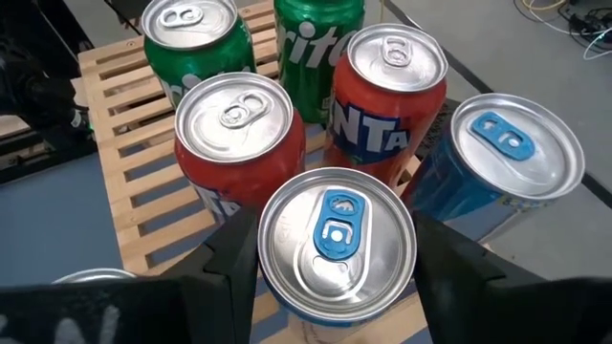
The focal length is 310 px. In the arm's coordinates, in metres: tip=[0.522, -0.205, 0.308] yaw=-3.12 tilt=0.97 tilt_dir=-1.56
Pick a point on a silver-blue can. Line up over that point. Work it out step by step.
Silver-blue can: pixel (337, 239)
Spot straight below the gripper: (338, 225)
Gap right in the image ≈ -0.002 m
Gap up in the image ≈ -0.010 m
Image right, in the arm's axes = (cos(yaw), sin(yaw)) = (cos(-3.12), sin(-3.12)) = (-1.000, -0.022)
Image up, in the arm's axes = (-sin(yaw), cos(yaw)) = (0.022, -1.000)
Move = gap right * image right + gap up * image up = -0.002 * (-1.000, -0.022) + (-0.010) * (0.022, -1.000) = (0.002, 0.010) m
Goal = tip + move = (0.522, -0.205) + (0.002, 0.010) = (0.524, -0.195) m
Length of the move = sqrt(0.002^2 + 0.010^2) = 0.010 m
Lined up before the move (within 0.02 m)? 0.010 < 0.02, so yes
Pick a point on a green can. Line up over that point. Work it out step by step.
Green can: pixel (198, 43)
Spot straight below the gripper: (338, 225)
Gap right in the image ≈ -0.071 m
Gap up in the image ≈ 0.107 m
Image right, in the arm's axes = (cos(yaw), sin(yaw)) = (cos(-3.12), sin(-3.12)) = (-1.000, -0.022)
Image up, in the arm's axes = (-sin(yaw), cos(yaw)) = (0.022, -1.000)
Move = gap right * image right + gap up * image up = -0.071 * (-1.000, -0.022) + 0.107 * (0.022, -1.000) = (0.073, -0.105) m
Goal = tip + move = (0.522, -0.205) + (0.073, -0.105) = (0.595, -0.310) m
Length of the move = sqrt(0.073^2 + (-0.105)^2) = 0.128 m
Lined up before the move (within 0.02 m)? 0.128 >= 0.02, so no
